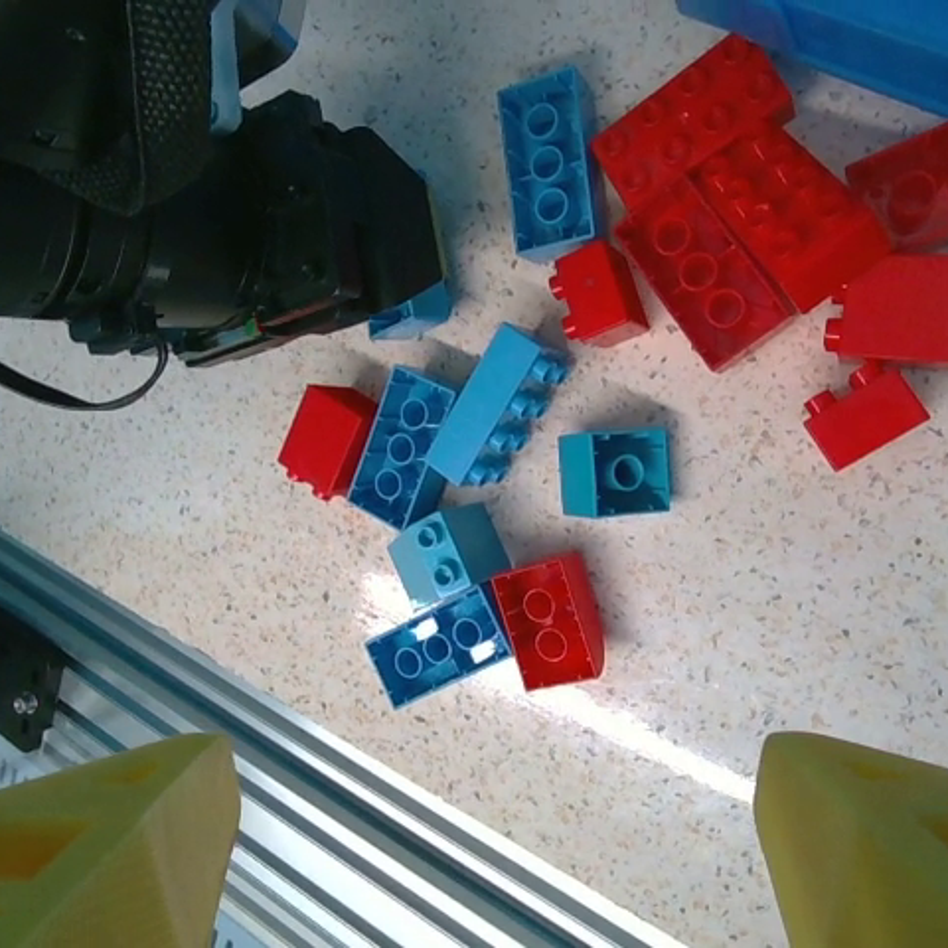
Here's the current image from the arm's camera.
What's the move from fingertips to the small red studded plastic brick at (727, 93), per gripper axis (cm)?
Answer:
Using the gripper's own axes, the move from the fingertips to the small red studded plastic brick at (727, 93) is 8.1 centimeters to the right, 7.5 centimeters up and 22.5 centimeters forward.
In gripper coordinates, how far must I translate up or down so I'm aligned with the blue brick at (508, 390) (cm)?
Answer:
The up/down offset of the blue brick at (508, 390) from the tool axis, in the gripper frame, is 2.5 centimeters down.
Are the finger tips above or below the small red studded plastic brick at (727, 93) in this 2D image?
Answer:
In the 2D image, the finger tips are below the small red studded plastic brick at (727, 93).
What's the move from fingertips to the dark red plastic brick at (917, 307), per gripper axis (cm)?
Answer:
Using the gripper's own axes, the move from the fingertips to the dark red plastic brick at (917, 307) is 12.9 centimeters to the right, 1.7 centimeters up and 16.3 centimeters forward.
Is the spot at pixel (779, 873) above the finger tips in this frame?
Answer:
No.
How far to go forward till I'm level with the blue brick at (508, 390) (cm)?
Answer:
The remaining forward travel before the fingers are even with the blue brick at (508, 390) is 20.7 centimeters.
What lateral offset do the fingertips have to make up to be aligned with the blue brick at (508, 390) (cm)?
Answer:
The side-to-side move that centers the gripper on the blue brick at (508, 390) is 0.7 centimeters to the right.
